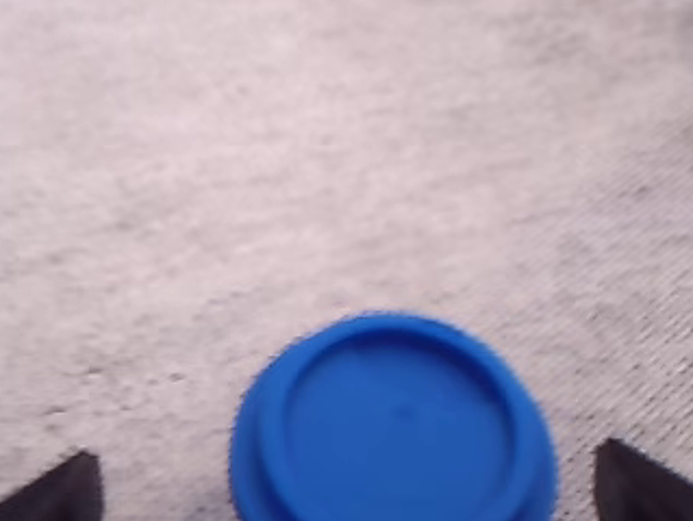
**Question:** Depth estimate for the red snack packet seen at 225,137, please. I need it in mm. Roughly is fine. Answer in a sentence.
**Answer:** This photo doesn't show any red snack packet.

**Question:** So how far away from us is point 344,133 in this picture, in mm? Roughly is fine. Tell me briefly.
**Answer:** Around 194 millimeters.

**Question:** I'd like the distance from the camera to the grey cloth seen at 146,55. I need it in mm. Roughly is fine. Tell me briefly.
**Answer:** Roughly 205 millimeters.

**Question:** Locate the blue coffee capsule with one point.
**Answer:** 394,480

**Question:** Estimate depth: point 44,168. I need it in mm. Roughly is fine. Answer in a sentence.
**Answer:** The camera is 182 millimeters from point 44,168.

